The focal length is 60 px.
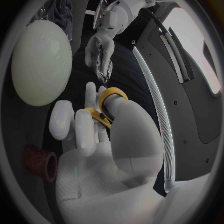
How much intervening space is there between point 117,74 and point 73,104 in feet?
2.774

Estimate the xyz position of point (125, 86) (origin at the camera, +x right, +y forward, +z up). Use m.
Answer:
(0.270, 1.052, 0.355)

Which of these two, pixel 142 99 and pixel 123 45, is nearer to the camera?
pixel 142 99

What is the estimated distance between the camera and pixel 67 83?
0.618m

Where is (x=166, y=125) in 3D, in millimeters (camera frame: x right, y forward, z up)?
(1153, 982, -229)

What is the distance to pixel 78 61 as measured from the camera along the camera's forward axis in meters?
0.812

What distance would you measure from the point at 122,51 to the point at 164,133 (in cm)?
216.9

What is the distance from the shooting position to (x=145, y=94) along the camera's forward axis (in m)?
1.258

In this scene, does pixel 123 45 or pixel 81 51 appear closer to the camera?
pixel 81 51

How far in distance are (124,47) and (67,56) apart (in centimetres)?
272.6

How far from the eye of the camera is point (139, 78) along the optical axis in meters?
1.407

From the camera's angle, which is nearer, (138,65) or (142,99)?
(142,99)

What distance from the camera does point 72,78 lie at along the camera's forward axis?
66.6 centimetres

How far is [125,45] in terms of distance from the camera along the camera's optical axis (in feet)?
6.681

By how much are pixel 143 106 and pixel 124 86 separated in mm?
458

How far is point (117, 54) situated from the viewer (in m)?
1.391

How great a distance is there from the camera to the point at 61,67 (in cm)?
8.6
